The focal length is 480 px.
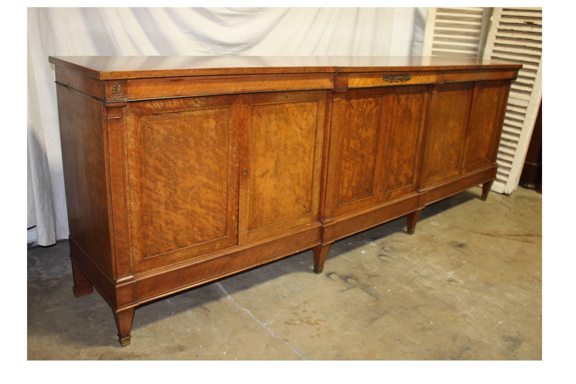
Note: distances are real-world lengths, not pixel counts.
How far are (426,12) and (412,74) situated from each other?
1.77 meters

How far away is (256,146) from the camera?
2398 mm

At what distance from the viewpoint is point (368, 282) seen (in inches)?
113

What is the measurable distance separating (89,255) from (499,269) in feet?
8.16

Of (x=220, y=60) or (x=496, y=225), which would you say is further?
(x=496, y=225)

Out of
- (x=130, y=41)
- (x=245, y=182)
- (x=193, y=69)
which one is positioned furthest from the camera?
(x=130, y=41)

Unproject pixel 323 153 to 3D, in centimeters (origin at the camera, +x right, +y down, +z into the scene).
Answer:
(20, -22, 271)

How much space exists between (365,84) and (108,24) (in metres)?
1.53

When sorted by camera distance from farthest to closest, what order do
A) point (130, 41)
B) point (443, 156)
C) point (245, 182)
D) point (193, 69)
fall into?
point (443, 156) > point (130, 41) > point (245, 182) > point (193, 69)

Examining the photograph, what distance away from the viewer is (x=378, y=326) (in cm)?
246

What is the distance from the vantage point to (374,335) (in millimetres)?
2383

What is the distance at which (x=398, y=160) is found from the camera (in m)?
3.19

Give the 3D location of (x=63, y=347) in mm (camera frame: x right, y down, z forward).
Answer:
(-1020, 705, 2170)

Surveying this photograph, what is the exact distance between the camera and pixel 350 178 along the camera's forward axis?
2.93 m

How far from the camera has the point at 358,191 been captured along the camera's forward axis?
3.01m

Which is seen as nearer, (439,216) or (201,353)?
(201,353)

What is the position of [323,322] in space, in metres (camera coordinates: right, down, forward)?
(0.18, 0.67, 2.46)

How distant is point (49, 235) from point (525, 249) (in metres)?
3.21

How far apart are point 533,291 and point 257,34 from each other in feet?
8.02

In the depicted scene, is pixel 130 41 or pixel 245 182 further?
pixel 130 41

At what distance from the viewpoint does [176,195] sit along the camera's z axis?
217 cm

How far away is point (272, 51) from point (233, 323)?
6.51ft

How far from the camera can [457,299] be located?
2752 mm
